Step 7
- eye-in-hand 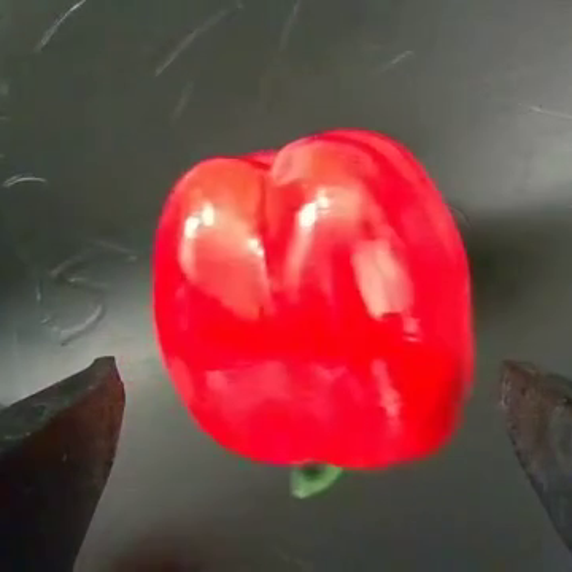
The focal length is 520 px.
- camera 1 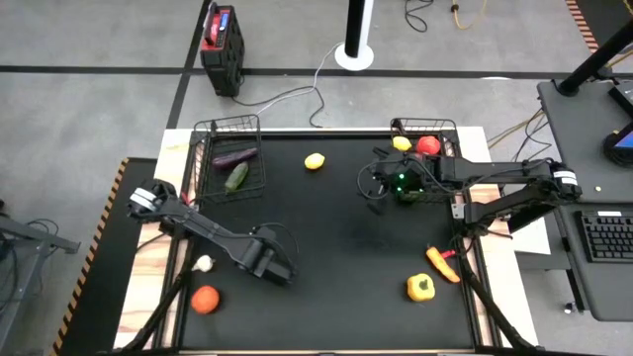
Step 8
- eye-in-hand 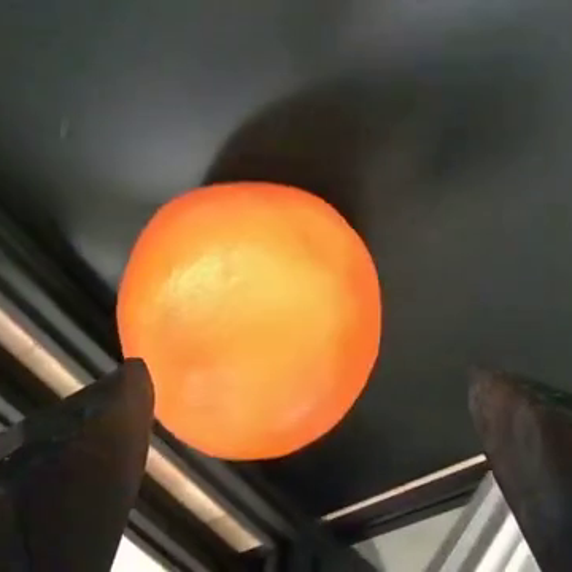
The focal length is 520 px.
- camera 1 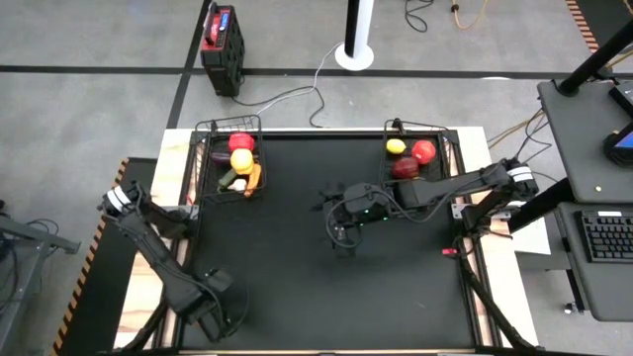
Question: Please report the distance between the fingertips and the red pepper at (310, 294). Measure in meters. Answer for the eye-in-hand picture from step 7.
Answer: roughly 0.020 m

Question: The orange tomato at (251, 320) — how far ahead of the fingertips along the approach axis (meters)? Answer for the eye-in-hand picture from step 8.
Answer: roughly 0.011 m

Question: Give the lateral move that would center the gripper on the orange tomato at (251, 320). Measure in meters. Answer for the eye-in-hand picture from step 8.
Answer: left: 0.014 m

